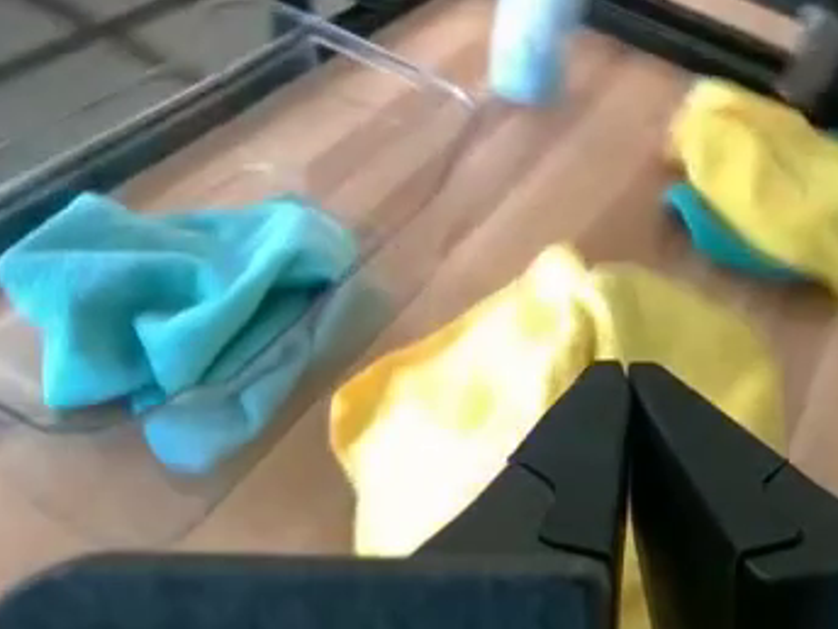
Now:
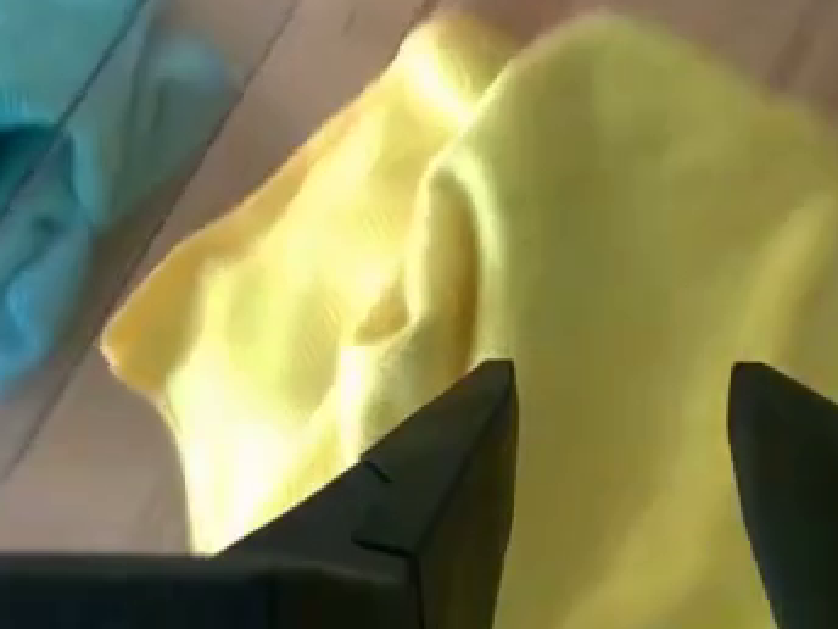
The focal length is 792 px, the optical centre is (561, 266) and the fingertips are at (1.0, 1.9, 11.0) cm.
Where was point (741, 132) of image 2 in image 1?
[714, 337]
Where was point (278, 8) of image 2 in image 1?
[423, 277]
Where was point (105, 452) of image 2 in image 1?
[267, 514]
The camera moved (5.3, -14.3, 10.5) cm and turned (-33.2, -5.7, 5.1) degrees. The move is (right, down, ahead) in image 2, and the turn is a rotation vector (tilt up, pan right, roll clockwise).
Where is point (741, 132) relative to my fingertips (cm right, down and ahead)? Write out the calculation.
Match in image 1: (714, 337)
Lens distortion: small
Corrected for the turn = (714, 337) rotated by (33.2, 5.7, -5.1) degrees = (810, -183)
Disparity in y = -183 - 132 = -315 px
Pixels from centre = -183 - 266 = -449 px
Depth = (focal length * move down - pixels from centre * move ahead) / disparity = (792 * (-14.3) - (-449) * 10.5) / (-315) = (-11325.6 - (-4714.5)) / (-315) = -6611.1 / (-315) = 21.0 cm
Right of the camera = (x - centre x) * depth / focal length = (741 - 561) * 21.0 / 792 = 4.8 cm
Down from the camera = (y - centre y) * depth / focal length = (132 - 266) * 21.0 / 792 = -3.6 cm
Offset = (right, down, depth) - fingertips = (4.8, -3.6, 21.0) - (1.0, 1.9, 11.0) = (3.8, -5.5, 10.0) cm
Would the fingertips close on that exact spot? no
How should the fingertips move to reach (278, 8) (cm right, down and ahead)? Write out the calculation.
Match in image 1: (423, 277)
Lens distortion: small
Corrected for the turn = (423, 277) rotated by (33.2, 5.7, -5.1) degrees = (467, -221)
Disparity in y = -221 - 8 = -229 px
Pixels from centre = -221 - 266 = -487 px
Depth = (focal length * move down - pixels from centre * move ahead) / disparity = (792 * (-14.3) - (-487) * 10.5) / (-229) = (-11325.6 - (-5113.5)) / (-229) = -6212.1 / (-229) = 27.1 cm
Right of the camera = (x - centre x) * depth / focal length = (278 - 561) * 27.1 / 792 = -9.7 cm
Down from the camera = (y - centre y) * depth / focal length = (8 - 266) * 27.1 / 792 = -8.8 cm
Offset = (right, down, depth) - fingertips = (-9.7, -8.8, 27.1) - (1.0, 1.9, 11.0) = (-10.7, -10.7, 16.1) cm
Would the fingertips close on that exact spot? no
